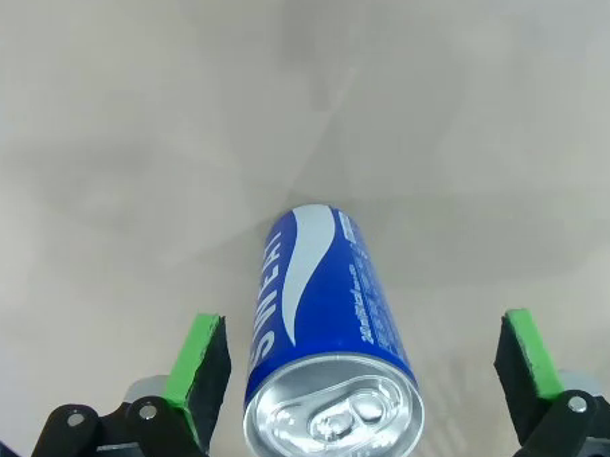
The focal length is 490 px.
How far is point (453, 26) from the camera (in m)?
0.23
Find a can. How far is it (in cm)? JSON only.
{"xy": [325, 358], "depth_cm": 12.3}
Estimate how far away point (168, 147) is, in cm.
23.1
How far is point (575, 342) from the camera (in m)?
0.28
